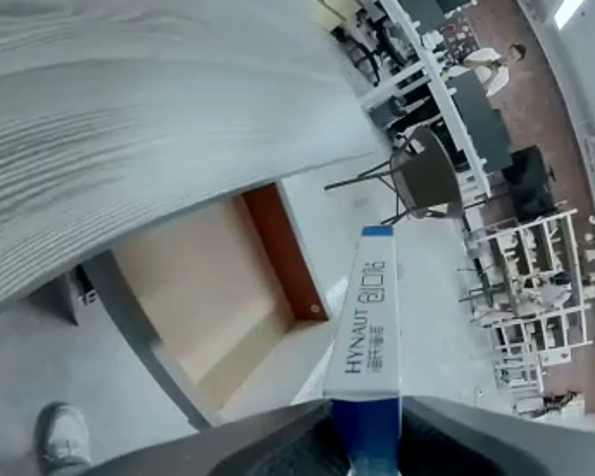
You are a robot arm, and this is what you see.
Estimate the distance that separates the spot at pixel column 326, row 187 and the spot at pixel column 421, row 154. Measure in feet.
Answer: 1.8 ft.
Compute the depth of the spot at pixel column 438, row 75 in camera coordinates. Measure in feet.
Answer: 5.6 ft.
distance from camera to the spot at pixel column 326, row 187 (feet)?
Answer: 4.9 ft.
